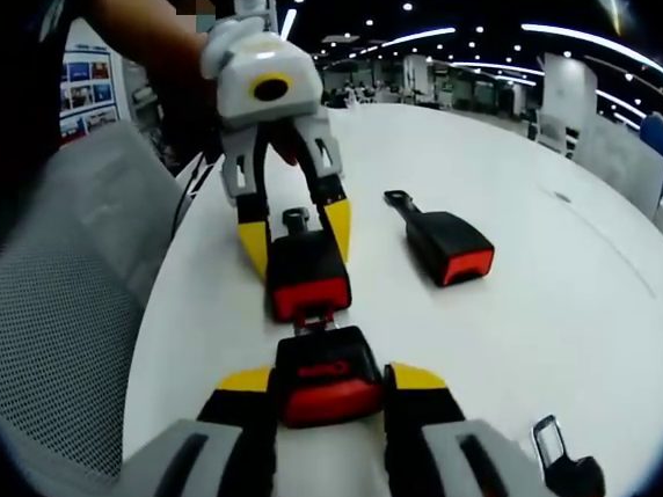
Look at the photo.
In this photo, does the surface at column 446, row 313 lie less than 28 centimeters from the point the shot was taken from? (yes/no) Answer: Yes.
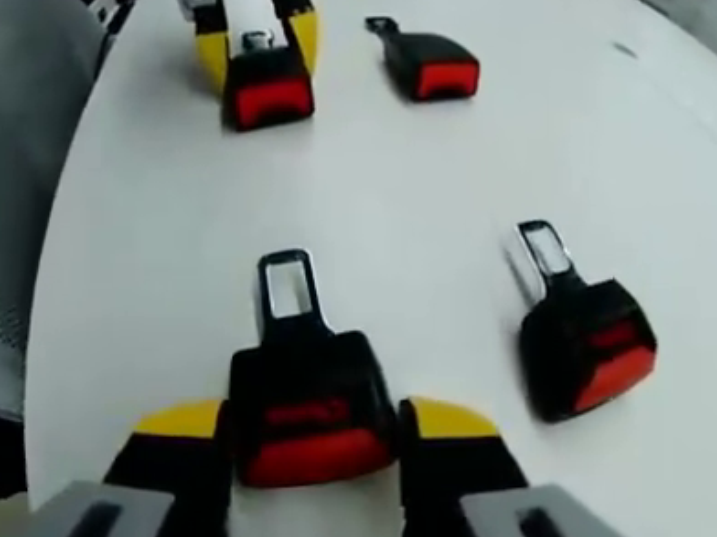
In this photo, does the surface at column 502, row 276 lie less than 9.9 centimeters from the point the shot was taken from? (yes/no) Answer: No.
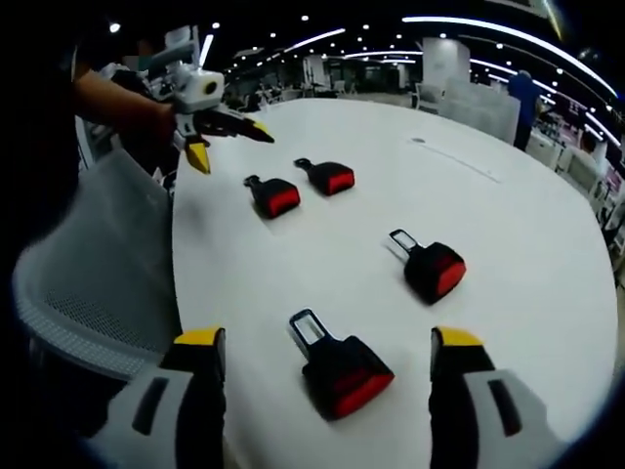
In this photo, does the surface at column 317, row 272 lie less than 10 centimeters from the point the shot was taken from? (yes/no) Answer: No.
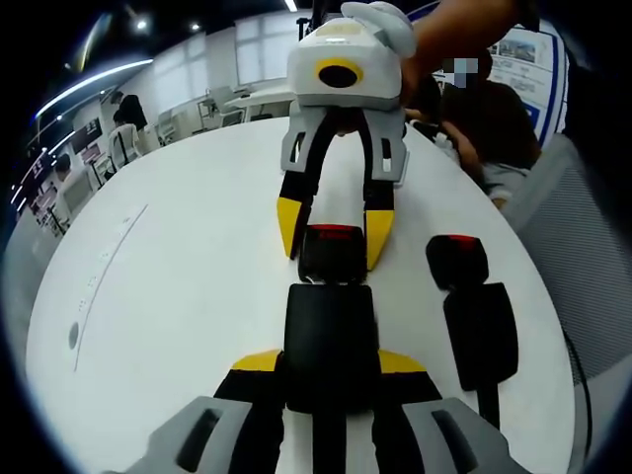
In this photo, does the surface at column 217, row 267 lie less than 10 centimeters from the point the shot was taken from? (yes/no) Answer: No.
